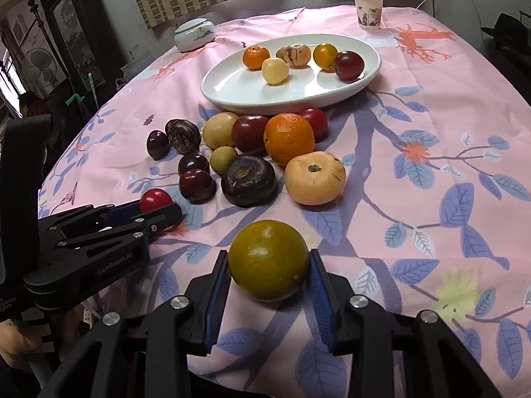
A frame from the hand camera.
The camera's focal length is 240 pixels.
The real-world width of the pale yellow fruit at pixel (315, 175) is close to 4 cm.
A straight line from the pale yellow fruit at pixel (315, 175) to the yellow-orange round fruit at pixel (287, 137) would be 4 cm long.
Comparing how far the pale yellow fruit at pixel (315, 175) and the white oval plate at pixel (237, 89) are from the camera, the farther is the white oval plate.
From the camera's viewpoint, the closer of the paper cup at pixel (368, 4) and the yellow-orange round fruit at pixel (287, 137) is the yellow-orange round fruit.
